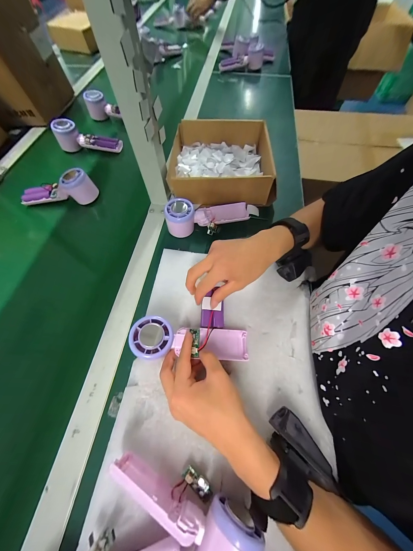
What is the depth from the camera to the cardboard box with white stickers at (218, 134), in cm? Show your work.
Opposite edges: (167, 169), (275, 170)
Real size across the view ≈ 25.2 cm
Size in pixels = sqrt((275 - 167)^2 + (170 - 169)^2) = 108 px
Focal length ≈ 200 px
Distance from the camera = focal length * real size / size in pixels = 200 * 25.2 / 108 = 46.7 cm
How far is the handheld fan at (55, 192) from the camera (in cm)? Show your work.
Opposite edges: (24, 191), (99, 191)
Real size across the view ≈ 16.8 cm
Size in pixels = 99 - 24 = 75 px
Distance from the camera = focal length * real size / size in pixels = 200 * 16.8 / 75 = 44.8 cm
